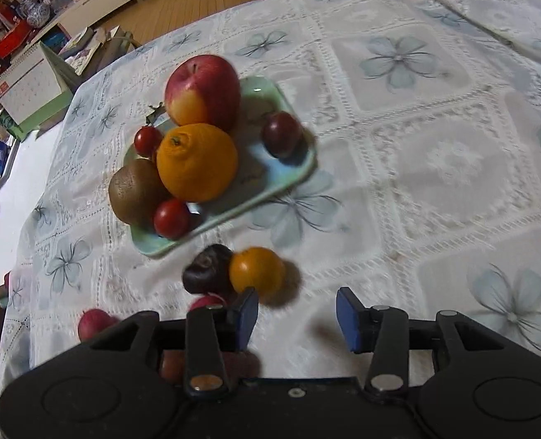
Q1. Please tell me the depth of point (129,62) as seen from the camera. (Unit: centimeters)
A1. 50.8

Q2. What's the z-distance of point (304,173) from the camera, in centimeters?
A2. 25.0

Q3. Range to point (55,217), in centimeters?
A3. 36.5

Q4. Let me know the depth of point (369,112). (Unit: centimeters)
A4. 25.1

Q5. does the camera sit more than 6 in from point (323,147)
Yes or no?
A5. Yes.

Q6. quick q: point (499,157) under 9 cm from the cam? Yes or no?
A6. No.

